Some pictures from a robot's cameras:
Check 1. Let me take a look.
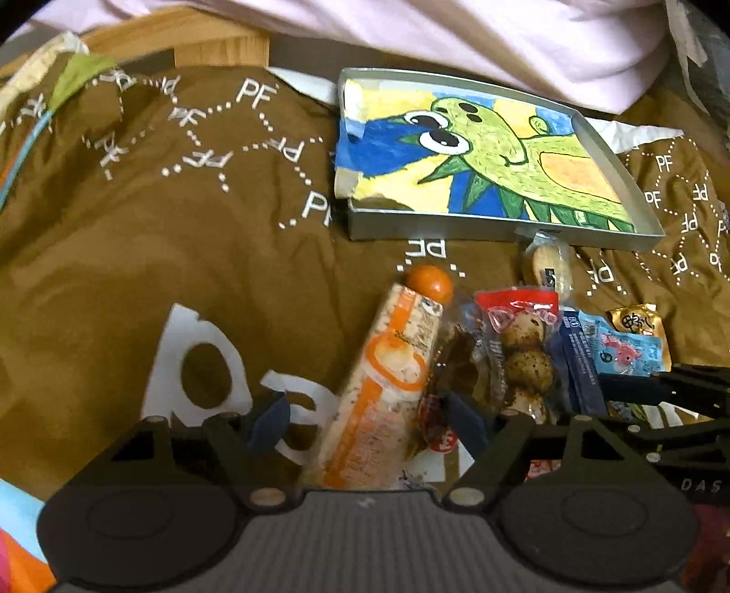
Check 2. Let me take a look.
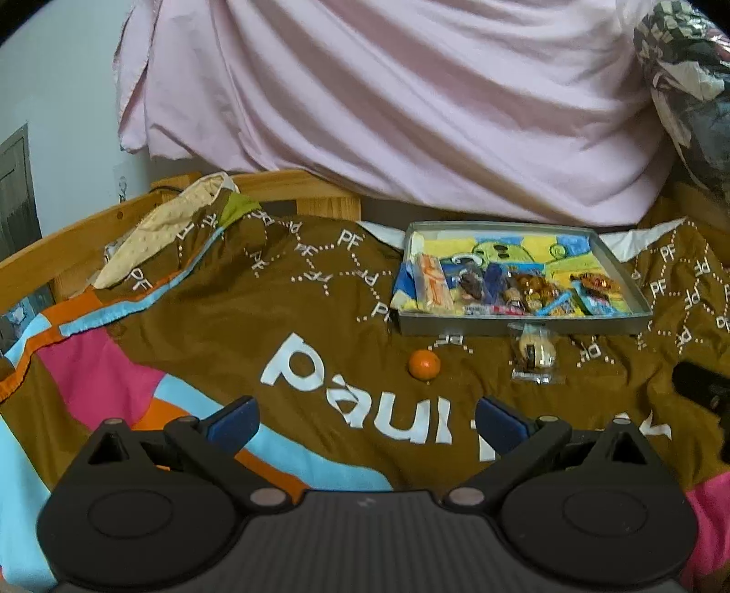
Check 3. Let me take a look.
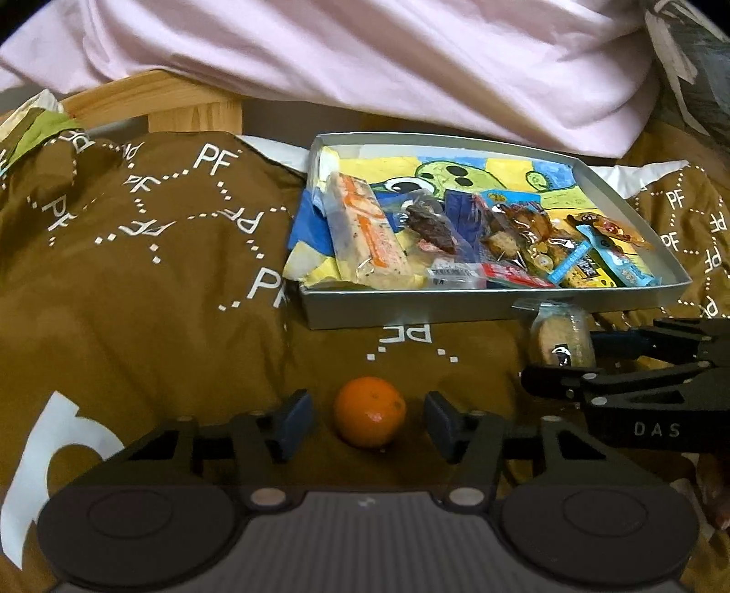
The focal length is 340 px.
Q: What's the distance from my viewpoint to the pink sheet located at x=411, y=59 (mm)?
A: It's roughly 292 millimetres from the lens.
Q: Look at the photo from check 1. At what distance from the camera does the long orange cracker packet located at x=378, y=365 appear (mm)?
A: About 159 millimetres.
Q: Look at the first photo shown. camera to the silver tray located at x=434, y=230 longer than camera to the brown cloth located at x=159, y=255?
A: Yes
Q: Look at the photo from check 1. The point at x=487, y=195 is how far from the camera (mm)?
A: 293 millimetres.
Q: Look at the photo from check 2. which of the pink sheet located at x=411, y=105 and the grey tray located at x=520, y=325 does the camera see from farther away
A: The pink sheet lies farther out.
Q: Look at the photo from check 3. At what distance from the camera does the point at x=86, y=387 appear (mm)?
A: 95 millimetres or so.
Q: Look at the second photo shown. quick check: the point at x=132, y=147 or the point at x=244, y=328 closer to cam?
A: The point at x=244, y=328 is the nearer one.
